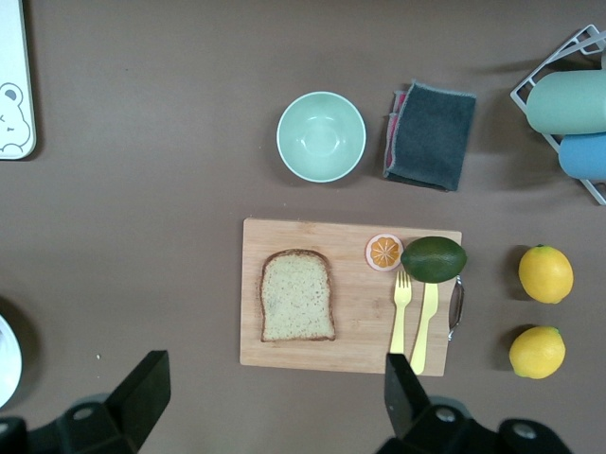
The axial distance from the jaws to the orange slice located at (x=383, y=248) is 15.2 inches.
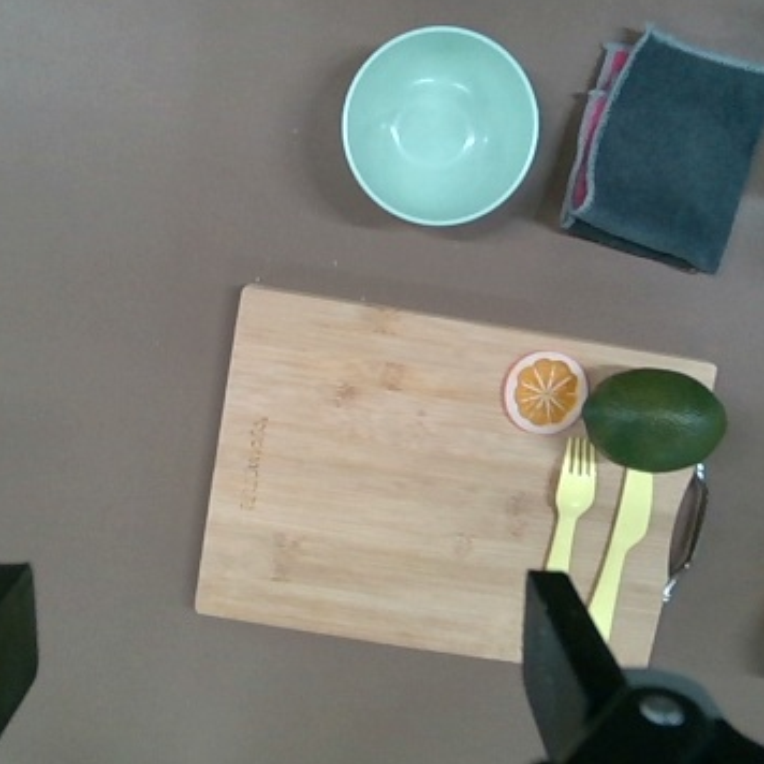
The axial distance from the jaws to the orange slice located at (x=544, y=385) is 15.5 inches.
